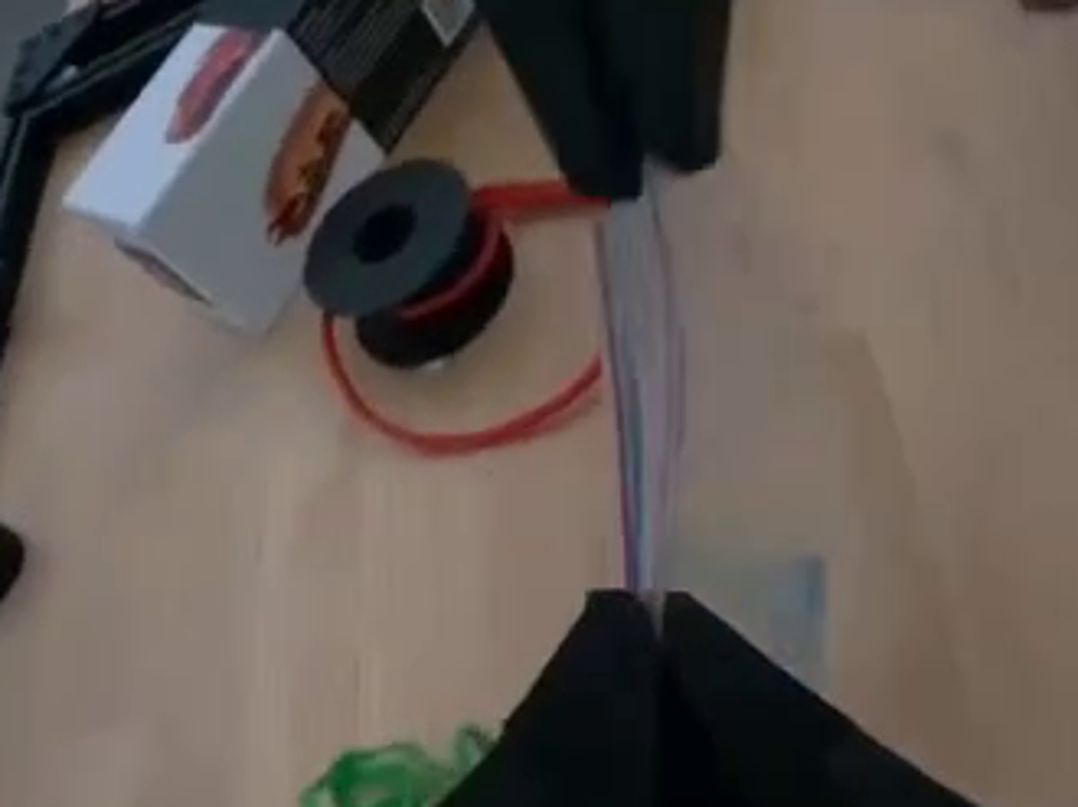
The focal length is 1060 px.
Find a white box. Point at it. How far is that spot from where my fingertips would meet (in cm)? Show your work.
Where the fingertips would meet: pixel (663, 639), depth ≈ 11.0 cm
White box: pixel (236, 151), depth ≈ 38.4 cm
Forward = object depth − fingertip depth = 38.4 − 11.0 = 27.4 cm
Right of the fingertips ≈ -13.0 cm
Down from the fingertips ≈ -12.9 cm
Distance = √(forward² + right² + down²) = √(27.4² + (-13.0)² + (-12.9)²) = 33.0 cm
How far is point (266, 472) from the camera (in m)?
0.39
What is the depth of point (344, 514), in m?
0.36
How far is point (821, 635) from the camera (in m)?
0.27
